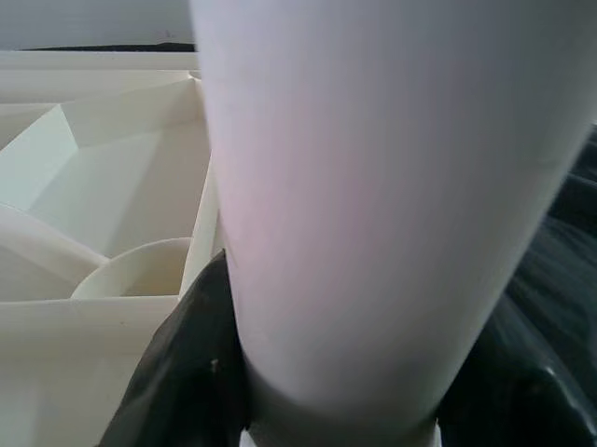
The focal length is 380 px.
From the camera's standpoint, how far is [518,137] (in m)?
0.048

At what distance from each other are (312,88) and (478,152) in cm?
2.3

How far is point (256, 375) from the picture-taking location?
0.061m

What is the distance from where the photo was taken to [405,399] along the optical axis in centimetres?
5.7

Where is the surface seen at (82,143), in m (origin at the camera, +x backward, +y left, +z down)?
(-0.268, 0.153, -0.052)

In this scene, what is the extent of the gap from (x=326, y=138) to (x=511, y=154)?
24 millimetres

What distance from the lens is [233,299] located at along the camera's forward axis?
0.061 metres

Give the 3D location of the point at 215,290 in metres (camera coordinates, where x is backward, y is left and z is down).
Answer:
(-0.064, 0.014, 0.012)

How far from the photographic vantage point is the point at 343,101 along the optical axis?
0.158 ft

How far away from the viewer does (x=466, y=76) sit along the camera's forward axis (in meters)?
0.045

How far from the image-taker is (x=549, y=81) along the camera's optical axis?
4.5 centimetres

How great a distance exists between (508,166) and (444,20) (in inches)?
0.82

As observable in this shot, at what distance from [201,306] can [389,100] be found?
42mm

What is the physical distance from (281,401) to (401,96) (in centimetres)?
4.9

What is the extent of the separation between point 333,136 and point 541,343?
44 millimetres

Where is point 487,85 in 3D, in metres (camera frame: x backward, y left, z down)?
(-0.045, -0.022, -0.016)

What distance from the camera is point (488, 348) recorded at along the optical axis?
0.055m

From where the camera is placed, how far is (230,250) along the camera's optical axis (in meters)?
0.057
